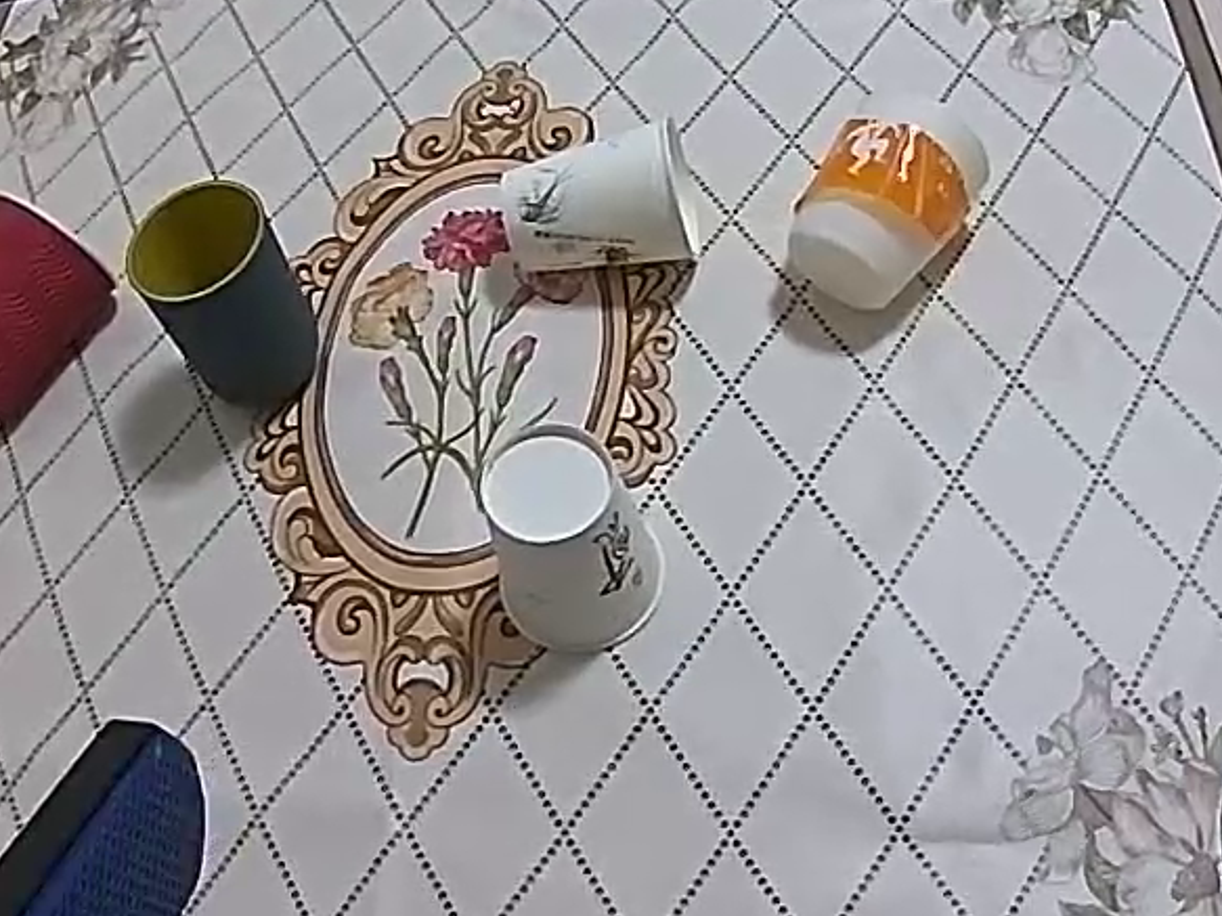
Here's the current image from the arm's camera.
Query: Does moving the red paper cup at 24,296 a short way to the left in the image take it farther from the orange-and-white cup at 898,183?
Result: Yes
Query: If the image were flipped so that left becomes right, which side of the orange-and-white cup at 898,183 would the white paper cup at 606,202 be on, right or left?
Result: Right
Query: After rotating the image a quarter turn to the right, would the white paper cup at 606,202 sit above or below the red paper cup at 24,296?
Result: Below
